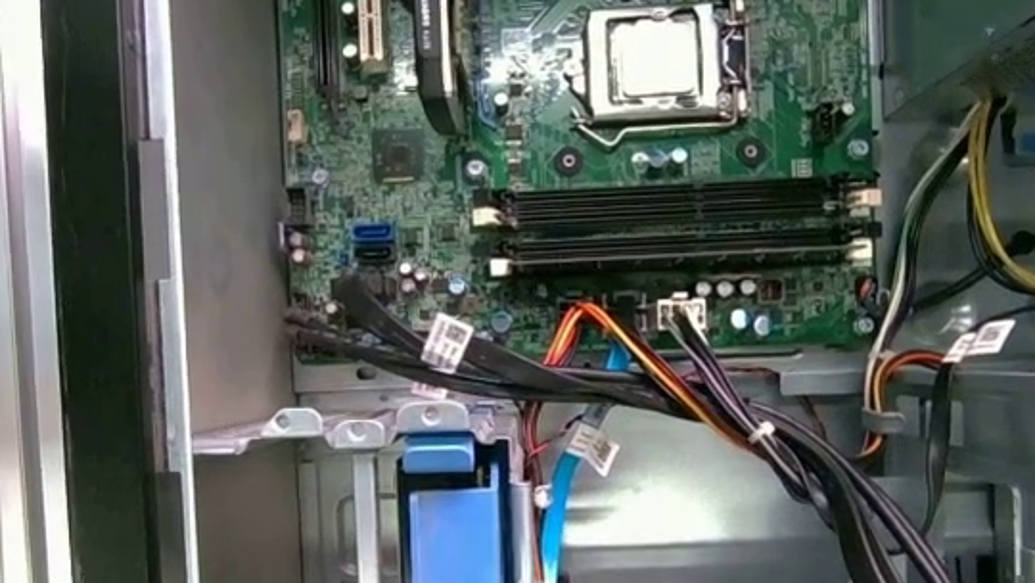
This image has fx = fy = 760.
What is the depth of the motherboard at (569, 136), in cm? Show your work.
Actual span ≈ 24.5 cm
Opposite edges: (282, 136), (873, 136)
Apparent span = 873 − 282 = 591 px
Distance from the camera = focal length × actual span / apparent span = 760 × 24.5 / 591 = 31.5 cm
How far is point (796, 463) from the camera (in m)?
0.26
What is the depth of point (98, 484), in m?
0.17
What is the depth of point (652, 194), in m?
0.31
